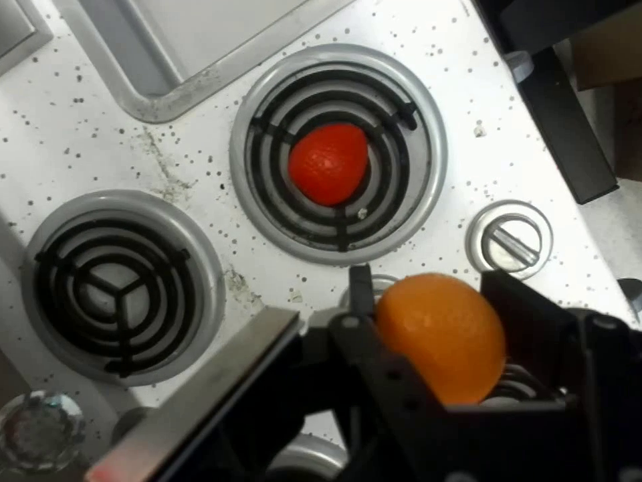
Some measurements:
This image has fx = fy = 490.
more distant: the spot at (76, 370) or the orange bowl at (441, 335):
The spot at (76, 370).
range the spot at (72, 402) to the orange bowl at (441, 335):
341 millimetres.
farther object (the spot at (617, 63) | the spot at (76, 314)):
The spot at (617, 63).
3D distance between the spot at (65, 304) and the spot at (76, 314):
10 millimetres.
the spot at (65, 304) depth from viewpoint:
345 millimetres.
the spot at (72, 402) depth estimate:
374 millimetres.
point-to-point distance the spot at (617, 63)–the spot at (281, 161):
655 millimetres.
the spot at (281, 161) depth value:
318 millimetres.
